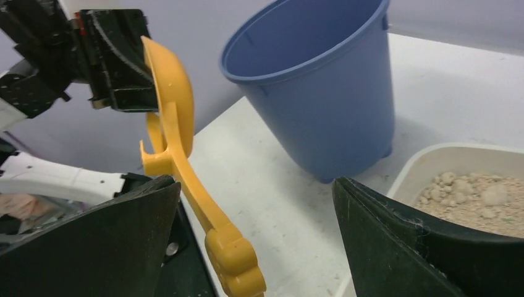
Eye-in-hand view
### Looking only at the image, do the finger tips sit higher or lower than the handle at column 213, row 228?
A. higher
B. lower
A.

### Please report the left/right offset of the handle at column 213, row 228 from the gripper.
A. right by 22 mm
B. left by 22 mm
B.

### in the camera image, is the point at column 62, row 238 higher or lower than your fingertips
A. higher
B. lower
B.

